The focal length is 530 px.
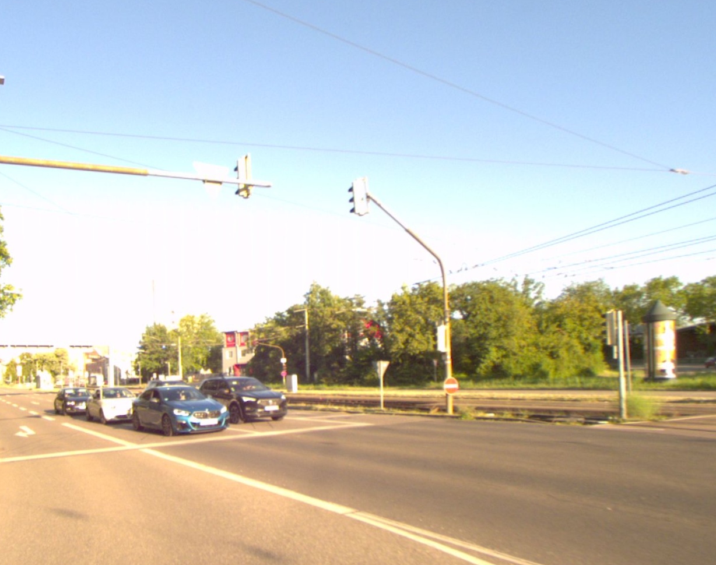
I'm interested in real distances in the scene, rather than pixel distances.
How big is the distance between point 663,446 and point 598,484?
4610mm

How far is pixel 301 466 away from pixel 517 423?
29.6 feet

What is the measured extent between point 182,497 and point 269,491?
129cm

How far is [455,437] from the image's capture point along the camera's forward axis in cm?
1358

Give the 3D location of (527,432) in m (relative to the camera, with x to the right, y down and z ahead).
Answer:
(4.19, 3.94, 14.74)

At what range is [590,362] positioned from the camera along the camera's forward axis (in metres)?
66.1

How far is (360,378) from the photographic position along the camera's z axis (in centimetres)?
6452

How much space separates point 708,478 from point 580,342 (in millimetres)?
62930

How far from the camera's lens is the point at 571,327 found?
69650 mm

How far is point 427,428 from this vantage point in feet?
50.7

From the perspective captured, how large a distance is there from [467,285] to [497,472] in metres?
53.0

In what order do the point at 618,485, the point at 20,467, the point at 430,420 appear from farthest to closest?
the point at 430,420, the point at 20,467, the point at 618,485

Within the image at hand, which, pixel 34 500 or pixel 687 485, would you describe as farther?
pixel 687 485

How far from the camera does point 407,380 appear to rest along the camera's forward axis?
196 ft

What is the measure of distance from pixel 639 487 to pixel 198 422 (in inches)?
359

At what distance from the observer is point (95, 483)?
7.79 m

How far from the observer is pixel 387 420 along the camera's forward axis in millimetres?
18829

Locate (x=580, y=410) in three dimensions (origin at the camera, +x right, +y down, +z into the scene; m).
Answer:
(7.91, 4.95, 21.91)

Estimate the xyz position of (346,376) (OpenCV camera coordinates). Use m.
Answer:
(-1.71, 11.50, 66.12)

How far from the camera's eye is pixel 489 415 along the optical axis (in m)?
21.3

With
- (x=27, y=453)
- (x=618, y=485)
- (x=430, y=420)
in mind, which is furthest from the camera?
(x=430, y=420)

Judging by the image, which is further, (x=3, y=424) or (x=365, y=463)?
(x=3, y=424)

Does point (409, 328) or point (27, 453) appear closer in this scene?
point (27, 453)
